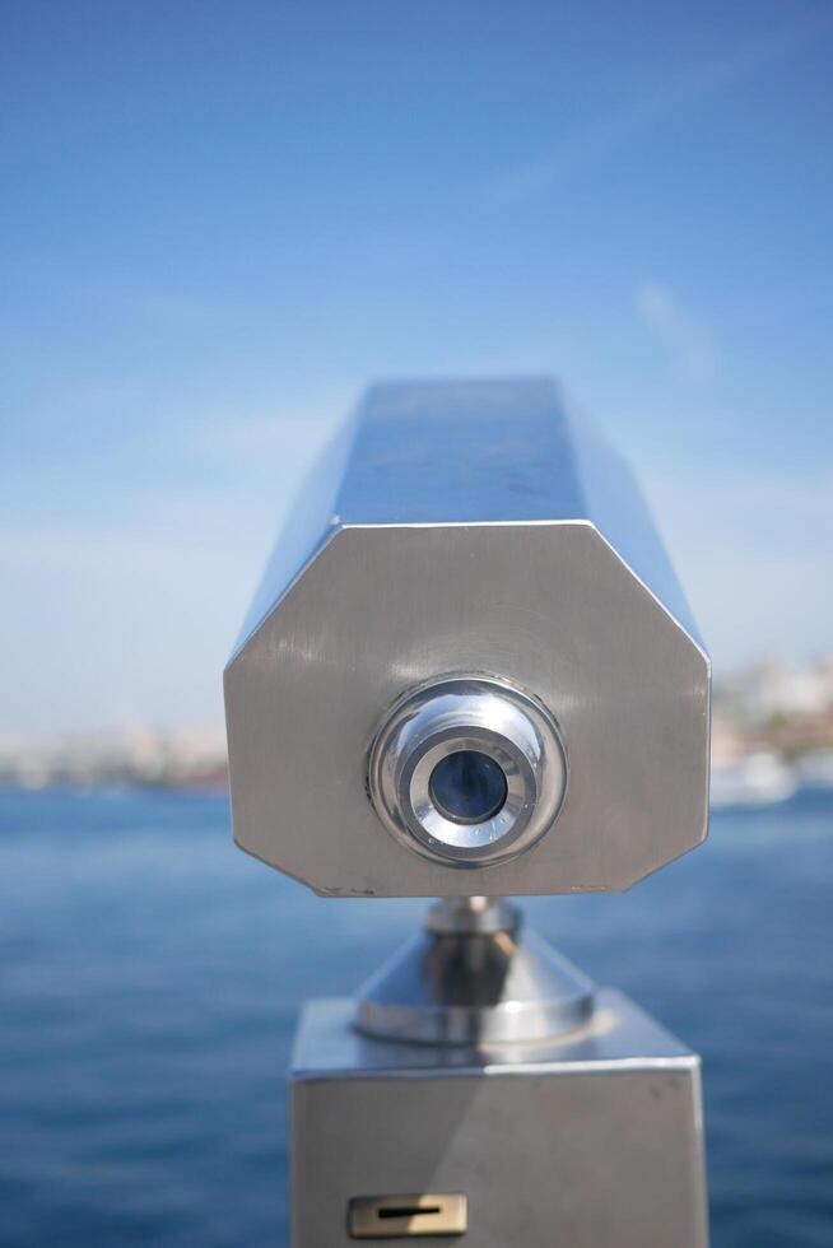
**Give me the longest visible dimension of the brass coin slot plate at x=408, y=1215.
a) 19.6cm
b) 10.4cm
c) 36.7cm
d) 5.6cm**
d

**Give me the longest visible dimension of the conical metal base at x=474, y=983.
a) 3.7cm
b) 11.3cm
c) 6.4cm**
b

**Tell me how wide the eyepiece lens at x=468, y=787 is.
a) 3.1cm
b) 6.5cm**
a

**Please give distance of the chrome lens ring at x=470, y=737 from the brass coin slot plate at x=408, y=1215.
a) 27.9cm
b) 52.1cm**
a

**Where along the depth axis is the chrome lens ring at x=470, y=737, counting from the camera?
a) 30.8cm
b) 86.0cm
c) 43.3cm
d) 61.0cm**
b

